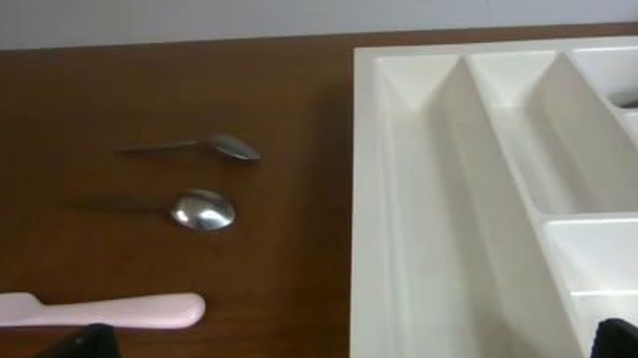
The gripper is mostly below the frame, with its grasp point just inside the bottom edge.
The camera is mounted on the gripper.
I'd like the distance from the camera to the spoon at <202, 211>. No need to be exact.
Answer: Estimated at 327 mm.
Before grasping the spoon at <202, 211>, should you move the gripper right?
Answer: No
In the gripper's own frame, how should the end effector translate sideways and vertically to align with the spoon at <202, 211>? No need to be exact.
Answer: Shift 103 mm left and 95 mm down.
